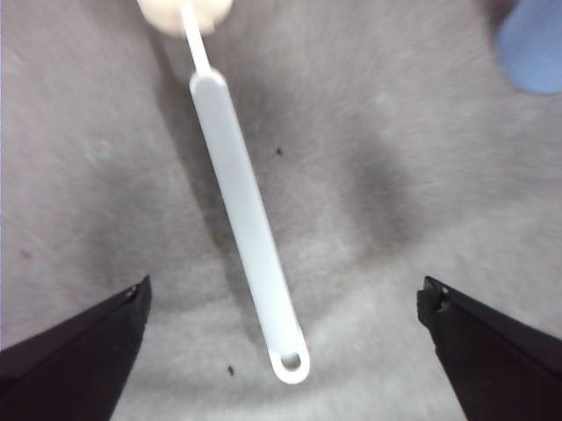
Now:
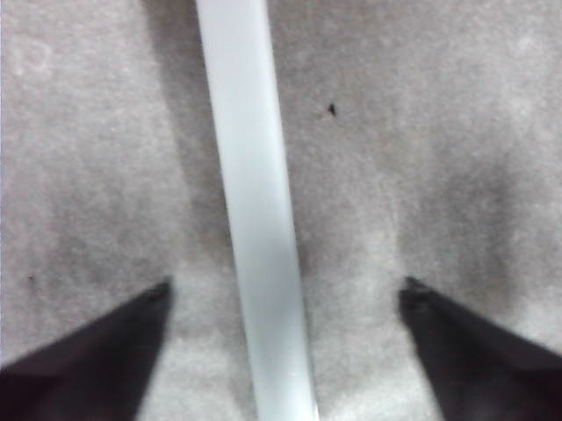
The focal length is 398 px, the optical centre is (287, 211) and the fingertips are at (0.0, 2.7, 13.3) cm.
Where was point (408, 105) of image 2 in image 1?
[322, 143]
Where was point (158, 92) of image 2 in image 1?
[175, 157]
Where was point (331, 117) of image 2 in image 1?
[279, 156]
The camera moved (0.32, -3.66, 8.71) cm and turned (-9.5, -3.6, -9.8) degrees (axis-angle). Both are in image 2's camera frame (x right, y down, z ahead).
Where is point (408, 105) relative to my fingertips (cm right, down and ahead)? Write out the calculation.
Same point in image 1: (322, 143)
Lens distortion: small
With the camera's turn undone = (322, 143) rotated by (9.5, 3.6, 9.8) degrees = (367, 82)
Disparity in x = 367 − 408 = -41 px
Pixels from centre = 367 − 287 = 80 px
Depth = (focal length × move right − pixels from centre × move ahead) / disparity = (398 × 0.32 − 80 × 8.71) / (-41) = (127.36 − 696.8) / (-41) = -569.44 / (-41) = 13.9 cm
Right of the camera = (x − centre x) × depth / focal length = (408 − 287) × 13.9 / 398 = 4.2 cm
Down from the camera = (y − centre y) × depth / focal length = (105 − 211) × 13.9 / 398 = -3.7 cm
From the fingertips = (right, down, depth) − fingertips = (4.2, -3.7, 13.9) − (0.0, 2.7, 13.3) = (4.2, -6.4, 0.6) cm
Between the fingers? no
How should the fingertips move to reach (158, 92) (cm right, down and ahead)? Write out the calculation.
Same point in image 1: (175, 157)
Lens distortion: small
With the camera's turn undone = (175, 157) rotated by (9.5, 3.6, 9.8) degrees = (214, 72)
Disparity in x = 214 − 158 = 56 px
Pixels from centre = 214 − 287 = -73 px
Depth = (focal length × move right − pixels from centre × move ahead) / disparity = (398 × 0.32 − (-73) × 8.71) / 56 = (127.36 − (-635.83)) / 56 = 763.19 / 56 = 13.6 cm
Right of the camera = (x − centre x) × depth / focal length = (158 − 287) × 13.6 / 398 = -4.4 cm
Down from the camera = (y − centre y) × depth / focal length = (92 − 211) × 13.6 / 398 = -4.1 cm
From the fingertips = (right, down, depth) − fingertips = (-4.4, -4.1, 13.6) − (0.0, 2.7, 13.3) = (-4.4, -6.8, 0.3) cm
Between the fingers? no
